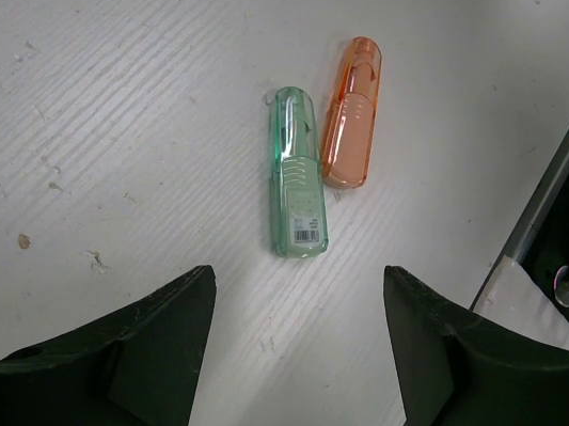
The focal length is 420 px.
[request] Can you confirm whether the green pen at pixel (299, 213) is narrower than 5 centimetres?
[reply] Yes.
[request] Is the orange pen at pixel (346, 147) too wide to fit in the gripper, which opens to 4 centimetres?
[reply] No.
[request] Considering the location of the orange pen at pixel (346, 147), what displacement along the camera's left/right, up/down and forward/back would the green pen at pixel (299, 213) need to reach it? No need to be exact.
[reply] Right 2 centimetres, up 3 centimetres and forward 1 centimetre.
